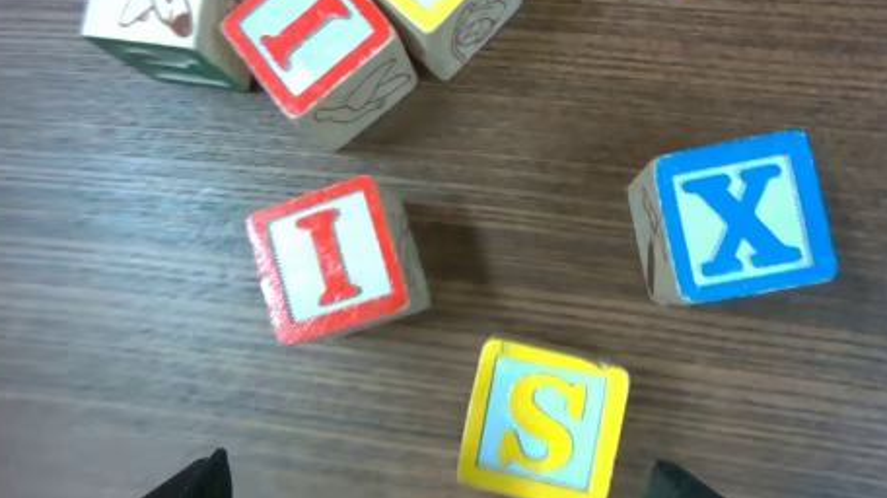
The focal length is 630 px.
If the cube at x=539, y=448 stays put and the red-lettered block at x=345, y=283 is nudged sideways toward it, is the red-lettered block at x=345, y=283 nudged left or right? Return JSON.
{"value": "right"}
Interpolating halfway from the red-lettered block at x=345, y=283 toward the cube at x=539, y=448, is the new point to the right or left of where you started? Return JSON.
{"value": "right"}
